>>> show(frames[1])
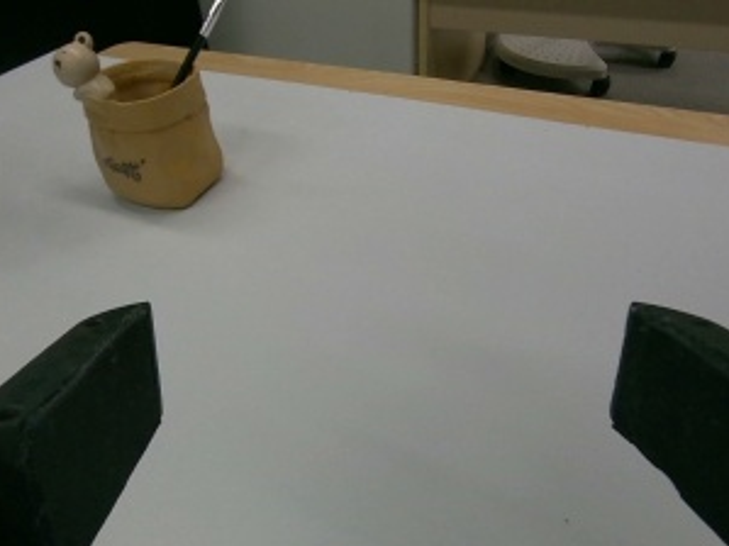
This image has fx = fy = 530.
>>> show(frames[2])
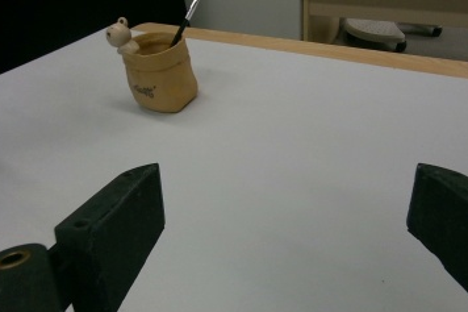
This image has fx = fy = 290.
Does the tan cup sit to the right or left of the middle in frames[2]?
left
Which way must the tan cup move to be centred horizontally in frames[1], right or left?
right
